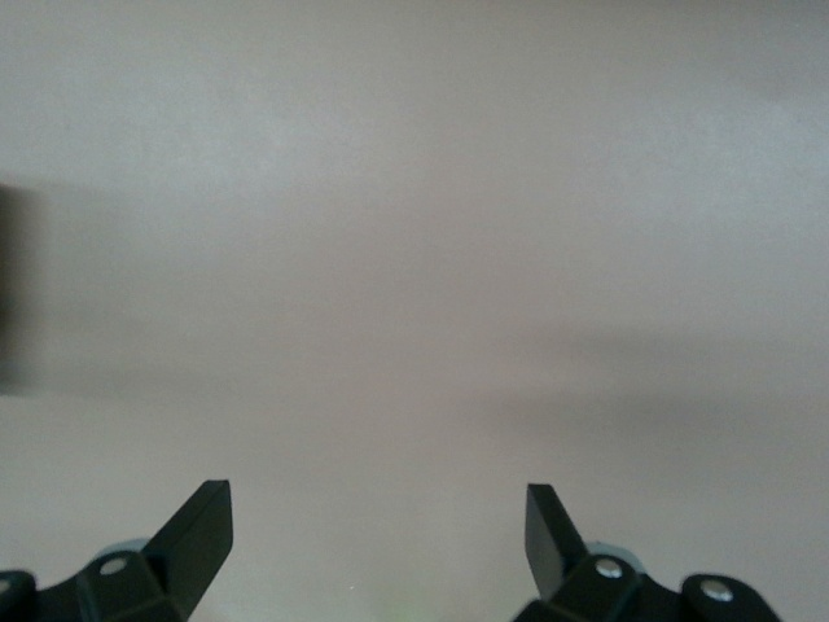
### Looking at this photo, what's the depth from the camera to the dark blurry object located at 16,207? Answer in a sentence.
The camera is 568 mm from the dark blurry object located at 16,207.

